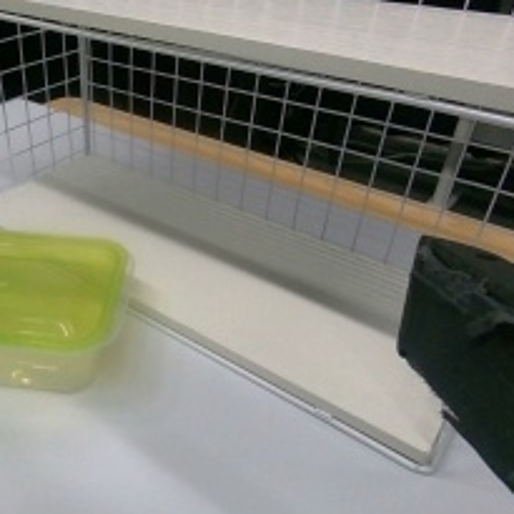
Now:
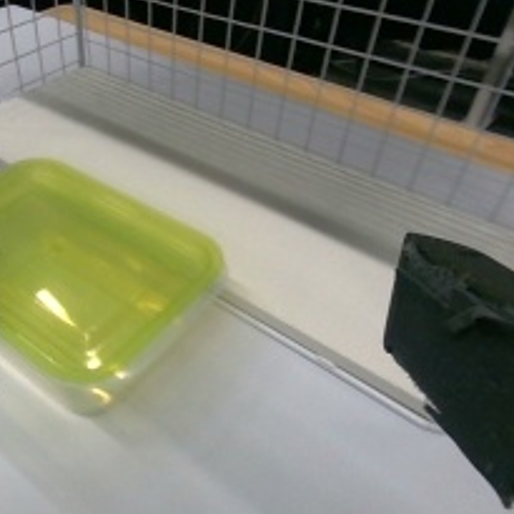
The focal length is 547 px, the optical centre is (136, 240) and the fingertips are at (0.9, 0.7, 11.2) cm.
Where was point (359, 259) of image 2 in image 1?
[350, 325]
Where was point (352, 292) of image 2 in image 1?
[345, 353]
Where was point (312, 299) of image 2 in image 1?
[309, 359]
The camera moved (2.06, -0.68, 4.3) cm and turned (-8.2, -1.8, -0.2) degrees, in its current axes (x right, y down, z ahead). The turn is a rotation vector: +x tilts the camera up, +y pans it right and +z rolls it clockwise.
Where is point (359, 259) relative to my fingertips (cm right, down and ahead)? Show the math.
In image 1: (350, 325)
Lens distortion: small, but the parallax is too slight for a reliable depth
Depth ≈ 31.6 cm
Right of the camera = (x - centre x) × depth / focal length = (359 - 136) × 31.6 / 547 = 12.9 cm
Down from the camera = (y - centre y) × depth / focal length = (259 - 240) × 31.6 / 547 = 1.1 cm
From the fingertips = (right, down, depth) - fingertips = (12.9, 1.1, 31.6) - (0.9, 0.7, 11.2) = (12.0, 0.4, 20.4) cm
Between the fingers? no
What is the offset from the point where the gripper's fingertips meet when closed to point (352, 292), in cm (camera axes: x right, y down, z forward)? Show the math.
In image 1: (345, 353)
Lens distortion: small
Corrected for the turn = (345, 353) rotated by (8.2, 1.8, 0.2) degrees = (360, 275)
Shift in y = 275 - 292 = -17 px
Pixels from centre = 275 - 240 = 35 px
Depth = (focal length × move down - pixels from centre × move ahead) / shift = (547 × (-0.68) - 35 × 4.3) / (-17) = (-371.96 - 150.5) / (-17) = -522.46 / (-17) = 30.7 cm
Right of the camera = (x - centre x) × depth / focal length = (352 - 136) × 30.7 / 547 = 12.1 cm
Down from the camera = (y - centre y) × depth / focal length = (292 - 240) × 30.7 / 547 = 2.9 cm
From the fingertips = (right, down, depth) - fingertips = (12.1, 2.9, 30.7) - (0.9, 0.7, 11.2) = (11.2, 2.2, 19.5) cm
Between the fingers? no
